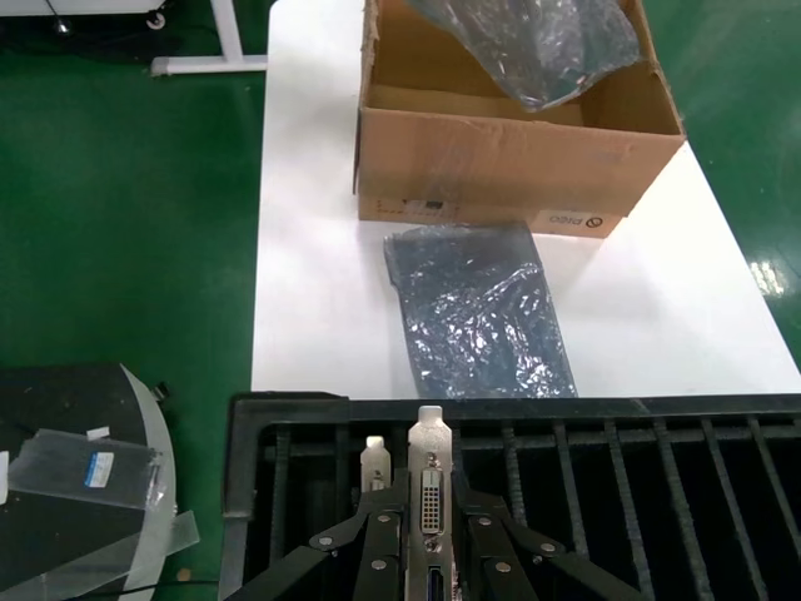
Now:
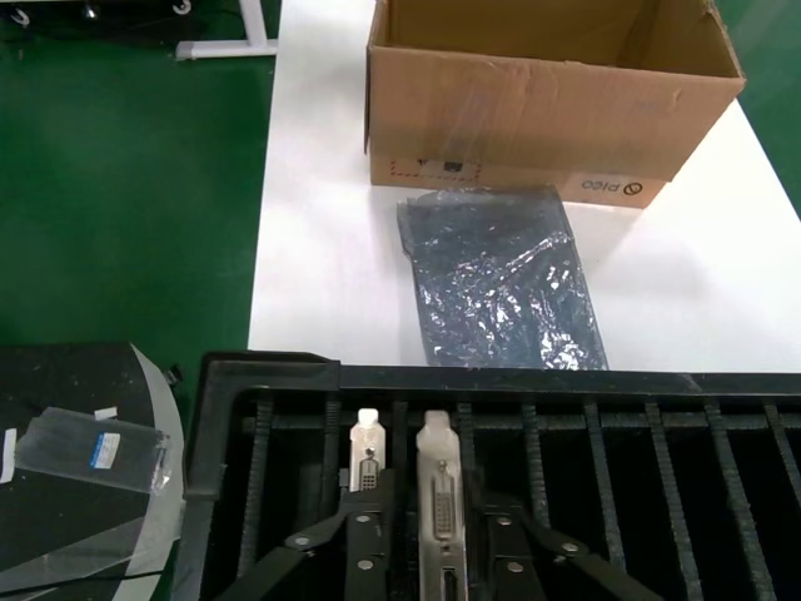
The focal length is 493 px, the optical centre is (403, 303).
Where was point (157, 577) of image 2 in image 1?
[151, 591]
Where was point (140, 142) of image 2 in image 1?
[118, 158]
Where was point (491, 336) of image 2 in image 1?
[471, 360]
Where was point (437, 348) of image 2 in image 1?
[424, 373]
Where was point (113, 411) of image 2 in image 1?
[105, 430]
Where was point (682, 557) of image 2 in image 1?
[635, 551]
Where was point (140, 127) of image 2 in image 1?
[118, 143]
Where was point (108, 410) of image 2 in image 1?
[100, 429]
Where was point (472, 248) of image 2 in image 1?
[453, 280]
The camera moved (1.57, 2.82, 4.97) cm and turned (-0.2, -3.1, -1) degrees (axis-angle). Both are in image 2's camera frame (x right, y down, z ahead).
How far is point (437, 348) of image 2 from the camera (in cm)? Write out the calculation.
In image 1: (424, 373)
Lens distortion: small
Without the rotation = (424, 373) rotated by (0.2, 3.1, 1) degrees = (450, 372)
Shift in y = 372 - 348 = 24 px
Pixels from centre = 372 - 303 = 69 px
Depth = (focal length * move down - pixels from centre * move ahead) / shift = (493 * 2.82 - 69 * 4.97) / 24 = (1390.26 - 342.93) / 24 = 1047.33 / 24 = 43.6 cm
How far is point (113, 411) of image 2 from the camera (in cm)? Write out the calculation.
In image 1: (105, 430)
Lens distortion: small
Without the rotation = (105, 430) rotated by (0.2, 3.1, 1) degrees = (138, 420)
Shift in x = 138 - 113 = 25 px
Pixels from centre = 138 - 403 = -265 px
Depth = (focal length * move right - pixels from centre * move ahead) / shift = (493 * 1.57 - (-265) * 4.97) / 25 = (774.01 - (-1317.05)) / 25 = 2091.06 / 25 = 83.6 cm
